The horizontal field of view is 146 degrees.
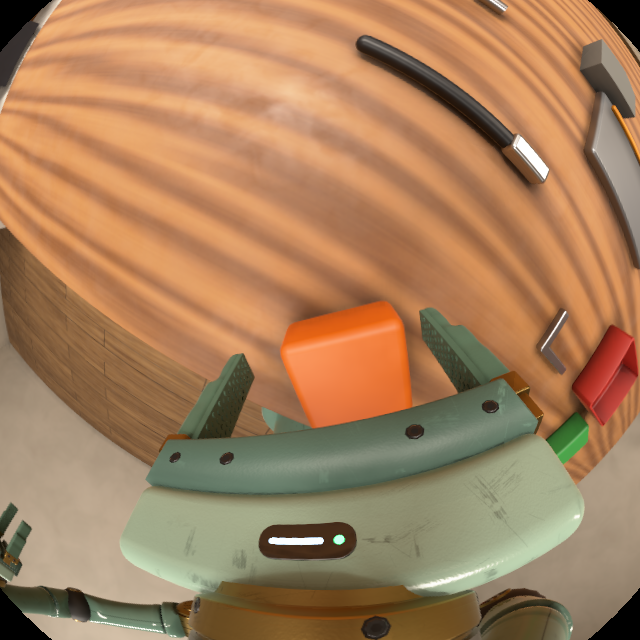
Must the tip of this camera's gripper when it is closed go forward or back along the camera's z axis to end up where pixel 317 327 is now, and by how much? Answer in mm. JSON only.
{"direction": "forward", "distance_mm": 33}

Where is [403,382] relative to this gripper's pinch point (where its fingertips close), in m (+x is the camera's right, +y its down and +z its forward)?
(0.055, 0.031, 0.026)

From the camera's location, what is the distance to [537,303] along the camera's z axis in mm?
199

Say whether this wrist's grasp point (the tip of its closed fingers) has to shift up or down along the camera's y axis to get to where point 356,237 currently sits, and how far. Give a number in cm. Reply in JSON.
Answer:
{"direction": "up", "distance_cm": 8.0}

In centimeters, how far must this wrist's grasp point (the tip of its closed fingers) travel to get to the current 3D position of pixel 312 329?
3.6

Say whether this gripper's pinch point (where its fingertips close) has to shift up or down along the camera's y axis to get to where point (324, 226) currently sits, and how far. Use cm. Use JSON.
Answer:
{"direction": "up", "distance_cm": 8.8}

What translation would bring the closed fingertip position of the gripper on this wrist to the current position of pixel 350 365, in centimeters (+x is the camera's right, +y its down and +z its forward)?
(1.4, 1.5, 2.1)

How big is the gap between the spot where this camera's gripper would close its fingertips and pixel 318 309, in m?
0.064

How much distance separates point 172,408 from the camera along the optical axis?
1.351 metres

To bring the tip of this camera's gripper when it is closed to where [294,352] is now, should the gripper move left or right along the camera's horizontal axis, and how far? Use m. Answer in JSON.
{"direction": "left", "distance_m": 0.025}

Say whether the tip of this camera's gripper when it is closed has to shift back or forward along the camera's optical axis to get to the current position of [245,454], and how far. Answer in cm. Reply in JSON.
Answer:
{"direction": "back", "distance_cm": 9.2}

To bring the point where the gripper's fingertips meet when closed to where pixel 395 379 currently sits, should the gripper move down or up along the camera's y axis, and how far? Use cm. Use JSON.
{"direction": "down", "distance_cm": 2.8}

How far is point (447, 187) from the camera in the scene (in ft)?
0.543

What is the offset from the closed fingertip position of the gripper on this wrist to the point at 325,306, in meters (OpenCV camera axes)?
(-0.003, -0.027, 0.057)

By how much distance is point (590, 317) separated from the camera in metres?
0.201

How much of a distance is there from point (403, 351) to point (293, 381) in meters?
0.082

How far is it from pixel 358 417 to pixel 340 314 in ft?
0.278

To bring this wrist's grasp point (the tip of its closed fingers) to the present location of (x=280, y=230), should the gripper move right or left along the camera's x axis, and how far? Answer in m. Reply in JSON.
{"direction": "left", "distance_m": 0.038}

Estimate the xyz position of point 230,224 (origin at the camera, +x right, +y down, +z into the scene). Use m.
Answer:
(-0.072, -0.077, 0.183)

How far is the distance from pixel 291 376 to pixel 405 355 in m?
0.083
